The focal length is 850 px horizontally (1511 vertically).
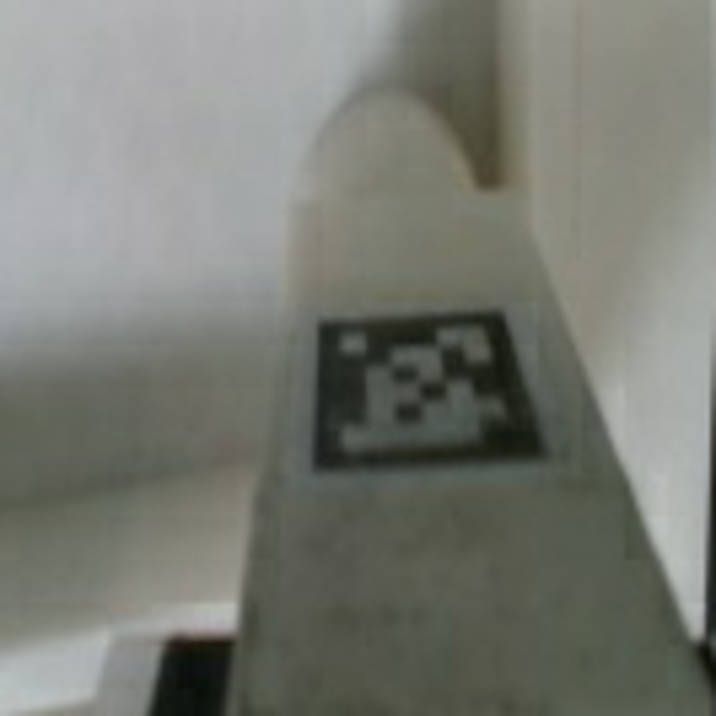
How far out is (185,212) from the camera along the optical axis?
0.470 ft

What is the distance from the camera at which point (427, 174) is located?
0.13 m

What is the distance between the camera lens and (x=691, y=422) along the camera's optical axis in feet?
0.41

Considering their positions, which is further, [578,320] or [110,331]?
[110,331]

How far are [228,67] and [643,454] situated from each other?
0.241ft

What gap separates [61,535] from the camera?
0.471ft

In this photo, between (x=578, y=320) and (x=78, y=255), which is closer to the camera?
(x=578, y=320)

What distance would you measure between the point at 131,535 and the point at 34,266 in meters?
0.03

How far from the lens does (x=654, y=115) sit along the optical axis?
0.12 meters

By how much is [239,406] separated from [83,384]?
27 millimetres

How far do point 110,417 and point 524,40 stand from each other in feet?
0.27

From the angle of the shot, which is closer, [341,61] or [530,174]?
[530,174]

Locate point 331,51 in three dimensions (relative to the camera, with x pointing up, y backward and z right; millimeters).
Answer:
(28, -138, -4)

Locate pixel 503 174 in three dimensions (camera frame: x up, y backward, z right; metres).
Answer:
(0.017, -0.138, 0.024)

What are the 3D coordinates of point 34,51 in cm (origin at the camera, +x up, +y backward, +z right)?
(2.8, -13.6, -5.2)

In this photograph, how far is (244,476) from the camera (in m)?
0.15

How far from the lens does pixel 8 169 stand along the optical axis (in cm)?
14.0

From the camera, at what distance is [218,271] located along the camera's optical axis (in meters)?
0.15

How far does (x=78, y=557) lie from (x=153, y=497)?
0.049 feet

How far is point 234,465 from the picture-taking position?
0.15m

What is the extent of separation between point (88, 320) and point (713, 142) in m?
0.10
